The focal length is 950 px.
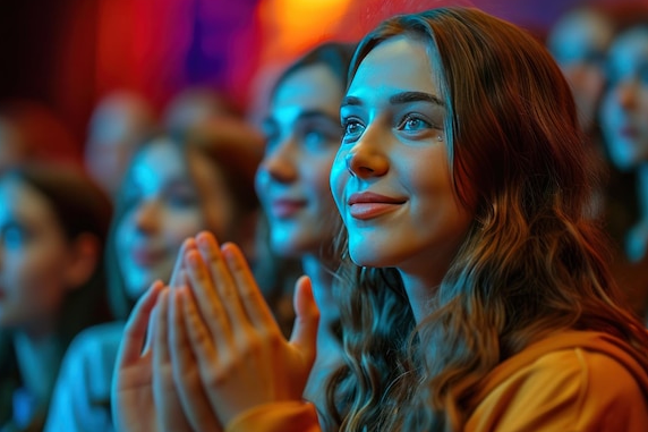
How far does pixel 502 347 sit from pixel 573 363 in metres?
0.12

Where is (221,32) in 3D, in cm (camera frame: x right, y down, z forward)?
(-66, -119, 613)

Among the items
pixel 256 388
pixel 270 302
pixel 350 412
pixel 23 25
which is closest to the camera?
pixel 256 388

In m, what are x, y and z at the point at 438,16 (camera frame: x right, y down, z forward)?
(0.16, -0.28, 1.35)

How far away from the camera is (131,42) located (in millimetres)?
6222

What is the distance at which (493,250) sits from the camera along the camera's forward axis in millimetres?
1235

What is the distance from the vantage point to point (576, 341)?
1152 mm

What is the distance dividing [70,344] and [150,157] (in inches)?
22.4

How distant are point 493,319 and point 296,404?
0.27 meters

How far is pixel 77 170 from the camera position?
2.85 m

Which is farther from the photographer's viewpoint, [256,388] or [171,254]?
[171,254]

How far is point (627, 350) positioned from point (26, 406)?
1891mm

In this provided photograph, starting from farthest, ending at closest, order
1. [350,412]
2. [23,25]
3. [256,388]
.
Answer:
[23,25], [350,412], [256,388]

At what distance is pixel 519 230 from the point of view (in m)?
1.25

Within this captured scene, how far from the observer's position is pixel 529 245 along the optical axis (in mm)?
1262

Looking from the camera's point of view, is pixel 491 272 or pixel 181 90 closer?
pixel 491 272

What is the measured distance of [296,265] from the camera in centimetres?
234

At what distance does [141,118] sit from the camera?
4.64 m

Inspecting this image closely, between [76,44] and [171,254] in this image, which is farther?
[76,44]

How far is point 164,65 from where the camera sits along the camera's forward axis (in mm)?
6239

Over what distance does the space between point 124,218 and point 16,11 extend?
3.83 m

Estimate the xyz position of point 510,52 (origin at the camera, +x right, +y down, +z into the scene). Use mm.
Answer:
(254, -222, 1297)

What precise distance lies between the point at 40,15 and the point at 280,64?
173 cm
